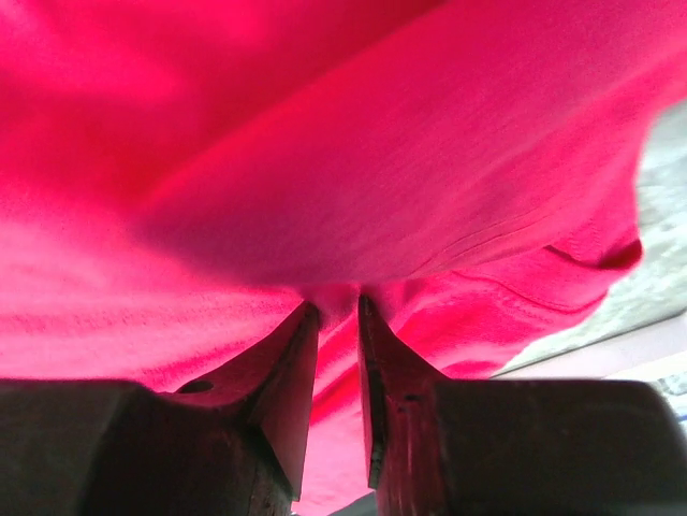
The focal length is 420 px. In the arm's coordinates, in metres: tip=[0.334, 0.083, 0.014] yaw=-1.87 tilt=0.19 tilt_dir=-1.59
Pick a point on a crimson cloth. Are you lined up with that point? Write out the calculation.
Crimson cloth: at (216, 163)
Going straight down, the gripper lands at: (337, 308)
Gap right in the picture ≈ -0.026 m
Gap up in the picture ≈ 0.066 m
Picture right, in the arm's axes = (cos(yaw), sin(yaw)) = (cos(-1.87), sin(-1.87)) = (-0.295, -0.956)
Picture up, in the arm's axes = (-sin(yaw), cos(yaw)) = (0.956, -0.295)
Move = gap right × picture right + gap up × picture up = -0.026 × (-0.295, -0.956) + 0.066 × (0.956, -0.295) = (0.071, 0.005) m
Goal = tip + move = (0.334, 0.083) + (0.071, 0.005) = (0.405, 0.088) m
Length of the move = √(0.071² + 0.005²) = 0.071 m
Lined up (within 0.02 m)? 0.071 ≥ 0.02, so no
